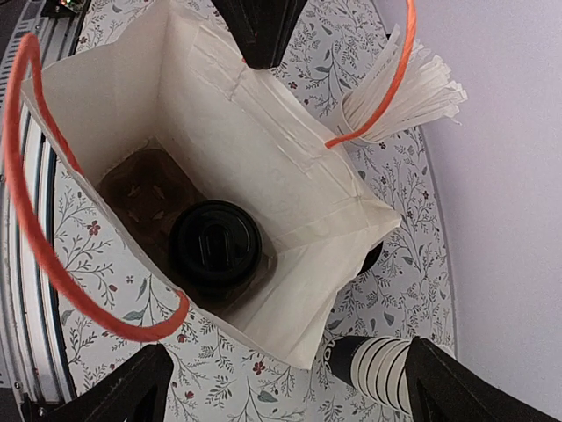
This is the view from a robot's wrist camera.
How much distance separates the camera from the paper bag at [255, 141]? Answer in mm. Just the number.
213
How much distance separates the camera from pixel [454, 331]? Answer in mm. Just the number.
554
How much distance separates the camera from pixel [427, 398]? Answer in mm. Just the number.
77
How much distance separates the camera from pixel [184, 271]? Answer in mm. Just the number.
254
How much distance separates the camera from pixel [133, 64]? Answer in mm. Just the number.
201
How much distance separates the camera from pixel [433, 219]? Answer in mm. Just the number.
585
